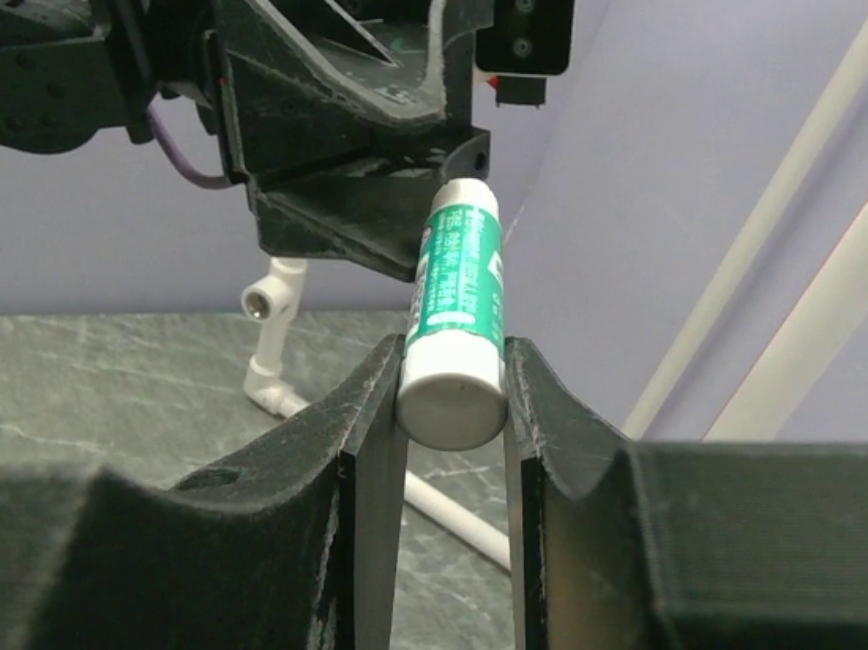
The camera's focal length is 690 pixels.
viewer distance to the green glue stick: 131 mm
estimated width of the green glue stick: 18 mm
